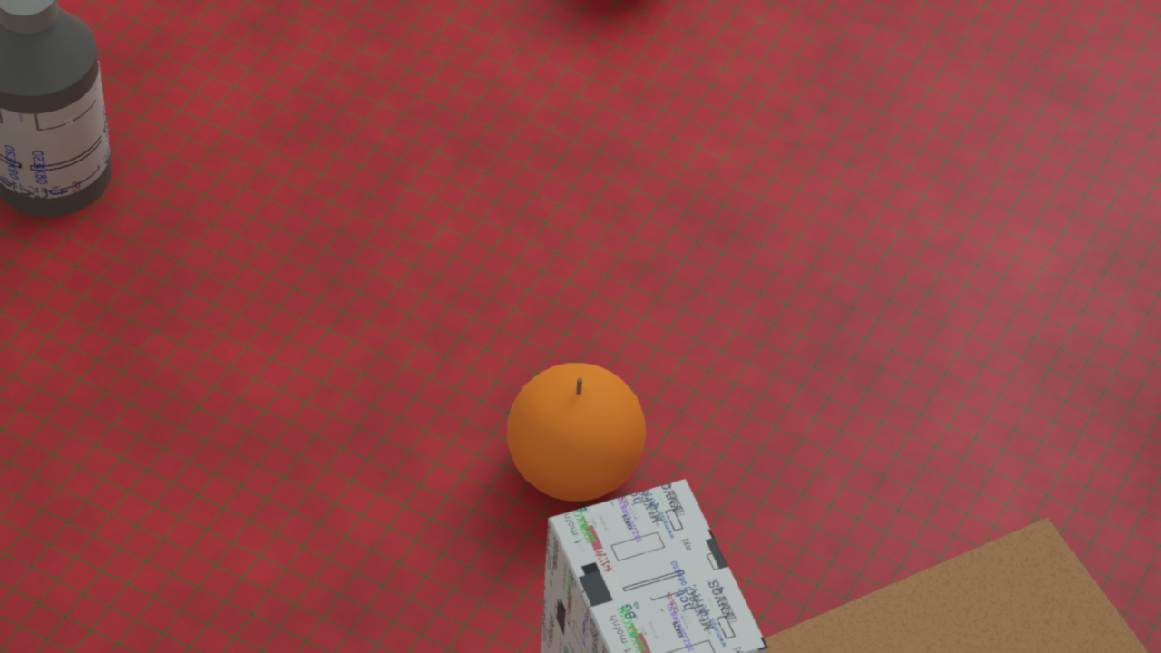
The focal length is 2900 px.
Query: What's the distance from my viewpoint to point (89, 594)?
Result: 1.38 m
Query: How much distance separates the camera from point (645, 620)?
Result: 1.19 m
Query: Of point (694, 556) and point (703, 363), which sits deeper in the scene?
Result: point (703, 363)
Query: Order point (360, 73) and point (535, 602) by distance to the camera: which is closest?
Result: point (535, 602)
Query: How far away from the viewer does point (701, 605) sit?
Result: 1.19 m
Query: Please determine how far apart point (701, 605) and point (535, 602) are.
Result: 0.21 m
